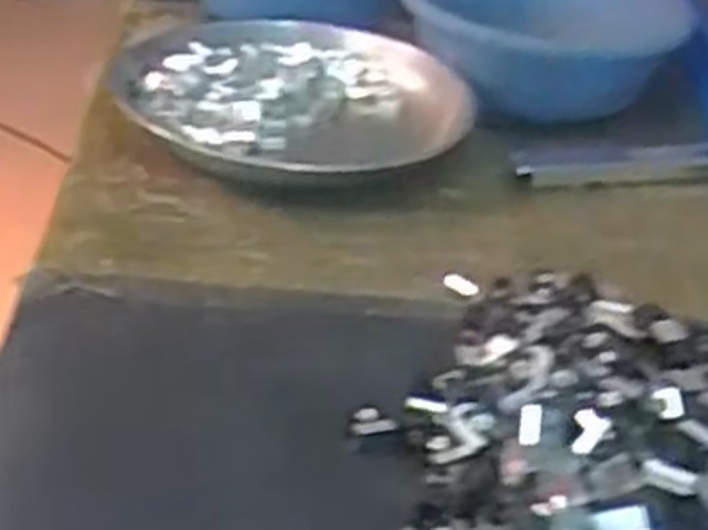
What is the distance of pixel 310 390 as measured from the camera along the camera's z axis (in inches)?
20.35

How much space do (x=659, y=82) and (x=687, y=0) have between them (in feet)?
0.47

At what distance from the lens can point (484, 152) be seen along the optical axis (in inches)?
29.01

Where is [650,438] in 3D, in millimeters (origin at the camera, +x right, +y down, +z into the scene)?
(110, 65, 447)

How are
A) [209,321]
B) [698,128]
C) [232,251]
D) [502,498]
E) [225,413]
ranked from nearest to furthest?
1. [502,498]
2. [225,413]
3. [209,321]
4. [232,251]
5. [698,128]

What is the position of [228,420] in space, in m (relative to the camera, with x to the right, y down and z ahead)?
(-0.053, 0.066, 0.497)

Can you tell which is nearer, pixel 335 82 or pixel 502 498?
pixel 502 498

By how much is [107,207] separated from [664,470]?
35.8 centimetres

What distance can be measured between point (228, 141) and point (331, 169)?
8.1cm

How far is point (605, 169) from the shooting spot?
2.495 feet

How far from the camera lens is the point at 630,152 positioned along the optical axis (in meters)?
0.78

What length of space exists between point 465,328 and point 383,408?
0.07 metres

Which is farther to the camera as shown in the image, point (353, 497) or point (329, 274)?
point (329, 274)

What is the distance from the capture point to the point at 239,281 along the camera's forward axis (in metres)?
0.60

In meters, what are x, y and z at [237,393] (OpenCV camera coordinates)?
(-0.051, 0.056, 0.512)

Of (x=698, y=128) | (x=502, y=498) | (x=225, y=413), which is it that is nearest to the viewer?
(x=502, y=498)

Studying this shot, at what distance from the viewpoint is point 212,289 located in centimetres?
59.3

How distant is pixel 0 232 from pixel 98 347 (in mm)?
977

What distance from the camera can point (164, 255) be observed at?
0.62m

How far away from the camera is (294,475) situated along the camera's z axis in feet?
1.54

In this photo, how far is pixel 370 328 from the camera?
57.7cm

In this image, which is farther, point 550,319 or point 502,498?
point 550,319

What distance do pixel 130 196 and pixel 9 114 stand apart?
0.71 meters
